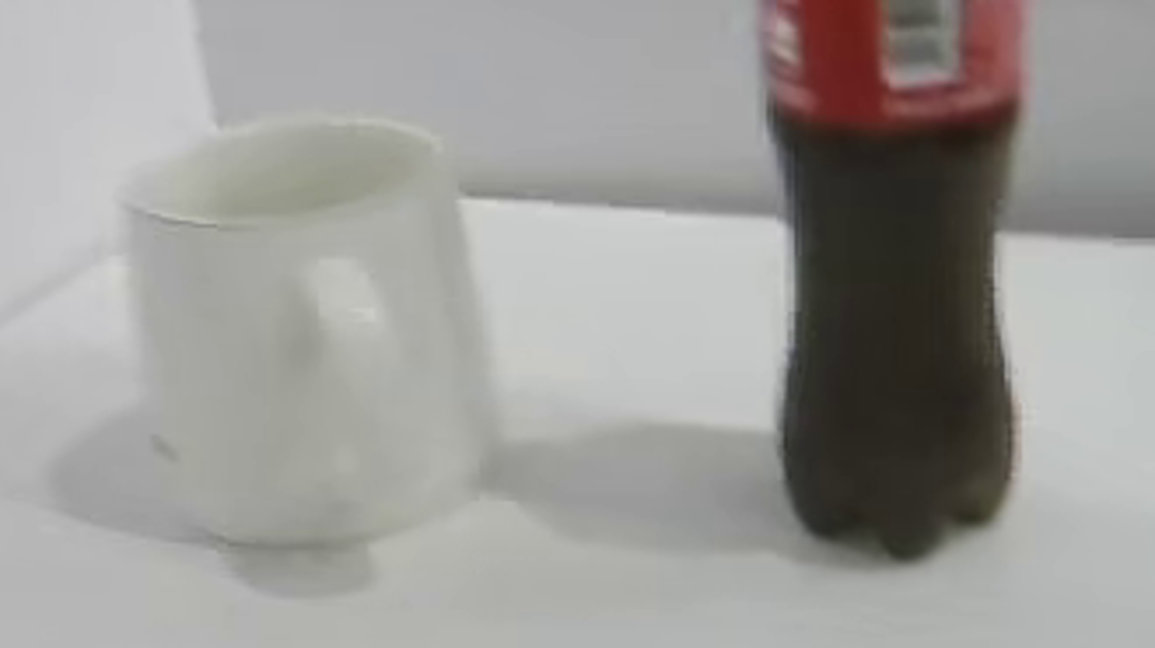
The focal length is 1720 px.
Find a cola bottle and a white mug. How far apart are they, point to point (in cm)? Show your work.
Cola bottle: pixel (890, 229), depth ≈ 40.1 cm
White mug: pixel (327, 320), depth ≈ 40.7 cm
Offset across the image ≈ 13.4 cm
Depth offset = 40.7 - 40.1 = 0.6 cm
Straight-line distance = sqrt(offset across the image^2 + depth offset^2) = sqrt(13.4^2 + 0.6^2) = 13.4 cm
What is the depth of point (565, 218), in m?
0.662
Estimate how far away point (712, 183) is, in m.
0.675
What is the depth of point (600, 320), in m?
0.577
